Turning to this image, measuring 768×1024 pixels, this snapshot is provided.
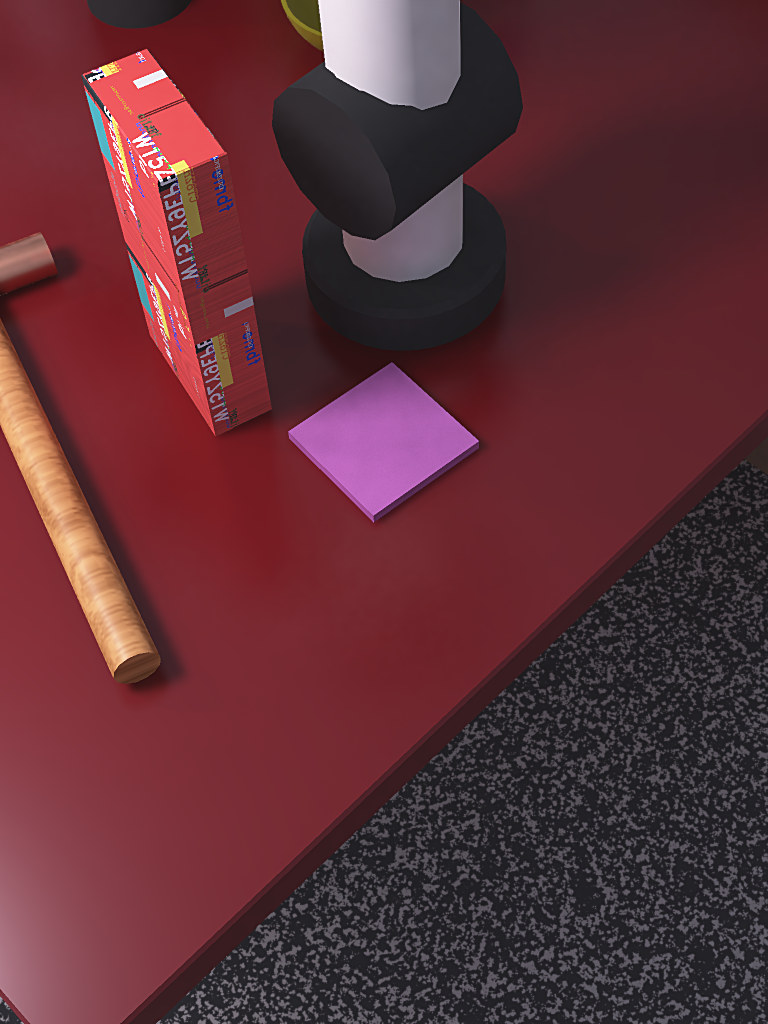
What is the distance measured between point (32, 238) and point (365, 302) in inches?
8.28

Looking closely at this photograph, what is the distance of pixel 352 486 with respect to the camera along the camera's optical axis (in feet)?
2.684

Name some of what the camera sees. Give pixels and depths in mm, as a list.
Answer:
- tile (383, 441): 834 mm

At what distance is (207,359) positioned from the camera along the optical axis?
0.797 metres

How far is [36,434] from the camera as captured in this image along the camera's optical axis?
0.824 meters

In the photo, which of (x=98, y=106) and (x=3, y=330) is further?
(x=3, y=330)

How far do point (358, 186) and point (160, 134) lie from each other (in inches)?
4.64

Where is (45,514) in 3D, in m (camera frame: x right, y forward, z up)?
(-0.178, 0.800, -0.001)

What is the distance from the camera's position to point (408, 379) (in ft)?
2.814

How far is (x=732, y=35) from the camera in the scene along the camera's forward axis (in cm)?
101.8

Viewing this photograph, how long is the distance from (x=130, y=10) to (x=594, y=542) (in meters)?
0.516

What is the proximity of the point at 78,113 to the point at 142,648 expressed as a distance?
427 millimetres

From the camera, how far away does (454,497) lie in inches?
32.23

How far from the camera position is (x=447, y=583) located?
0.789 metres

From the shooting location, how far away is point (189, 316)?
766 mm

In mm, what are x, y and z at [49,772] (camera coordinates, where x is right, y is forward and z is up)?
(-162, 739, -126)

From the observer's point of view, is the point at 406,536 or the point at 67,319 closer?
the point at 406,536

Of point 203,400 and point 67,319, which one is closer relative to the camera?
point 203,400
